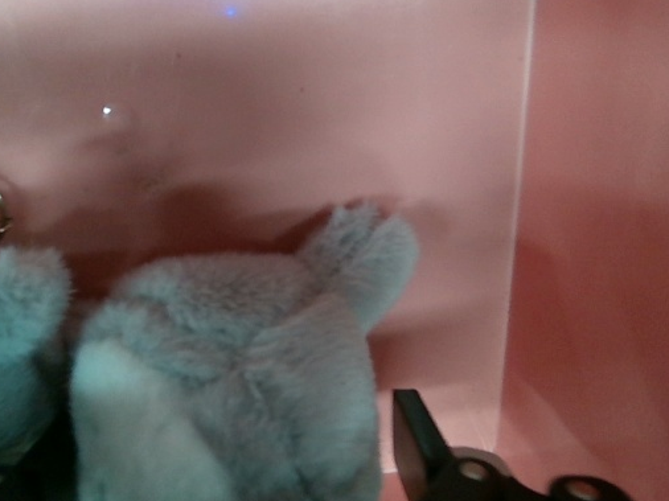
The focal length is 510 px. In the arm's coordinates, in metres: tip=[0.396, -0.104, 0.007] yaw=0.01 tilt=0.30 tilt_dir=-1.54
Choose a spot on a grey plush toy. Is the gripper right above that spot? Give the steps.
Grey plush toy: at (225, 413)
Going straight down, the gripper lands at: (249, 378)
Offset right in the image ≈ -0.001 m
Offset up in the image ≈ 0.040 m (measured in the arm's xy plane; from this camera angle, the point appears below the landing spot)
Image right, in the arm's axes = (cos(yaw), sin(yaw)) = (cos(0.01), sin(0.01)) = (1.000, 0.010)
Image up, in the arm's axes = (-sin(yaw), cos(yaw)) = (-0.010, 1.000)
Move = offset right * image right + offset up * image up = -0.001 * (1.000, 0.010) + 0.040 * (-0.010, 1.000) = (-0.001, 0.040) m
New position = tip + move = (0.396, -0.104) + (-0.001, 0.040) = (0.395, -0.064) m
Distance to move = sqrt((-0.001)^2 + 0.040^2) = 0.040 m
Lined up (within 0.02 m)? 0.040 >= 0.02, so no
